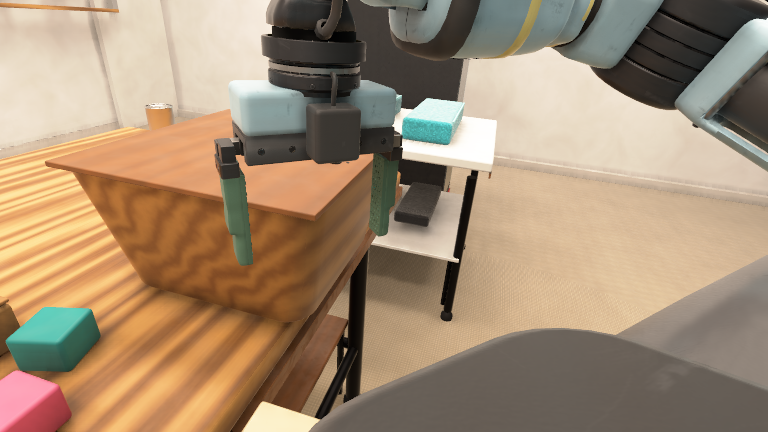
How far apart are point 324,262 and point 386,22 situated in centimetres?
224.7

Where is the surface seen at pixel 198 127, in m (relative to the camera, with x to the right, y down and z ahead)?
(-0.319, -0.152, 0.661)

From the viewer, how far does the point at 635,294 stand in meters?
2.234

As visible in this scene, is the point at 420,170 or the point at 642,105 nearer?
the point at 420,170

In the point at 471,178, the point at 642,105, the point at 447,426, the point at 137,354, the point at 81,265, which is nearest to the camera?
the point at 447,426

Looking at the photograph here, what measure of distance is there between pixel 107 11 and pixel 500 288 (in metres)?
4.348

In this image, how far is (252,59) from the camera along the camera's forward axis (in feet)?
14.842

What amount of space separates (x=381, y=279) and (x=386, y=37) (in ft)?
4.926

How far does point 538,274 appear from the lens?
7.704 feet

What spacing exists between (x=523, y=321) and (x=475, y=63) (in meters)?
2.844

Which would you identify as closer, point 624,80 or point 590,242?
point 624,80

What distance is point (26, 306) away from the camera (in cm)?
54.2

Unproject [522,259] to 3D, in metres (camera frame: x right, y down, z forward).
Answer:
(0.898, 0.282, 2.490)

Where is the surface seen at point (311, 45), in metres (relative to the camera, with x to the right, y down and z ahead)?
(-0.043, -0.102, 0.230)

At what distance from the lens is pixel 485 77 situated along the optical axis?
391.3 cm

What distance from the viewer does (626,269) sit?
247.0cm

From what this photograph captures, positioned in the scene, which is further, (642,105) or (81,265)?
(642,105)

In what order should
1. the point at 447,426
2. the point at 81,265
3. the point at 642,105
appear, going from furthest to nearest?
the point at 642,105 > the point at 81,265 > the point at 447,426

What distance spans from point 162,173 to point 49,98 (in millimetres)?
4413

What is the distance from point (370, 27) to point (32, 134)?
3.392 m

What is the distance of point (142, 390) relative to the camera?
0.437 m

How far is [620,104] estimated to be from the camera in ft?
12.095

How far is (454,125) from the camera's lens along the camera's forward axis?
5.595ft
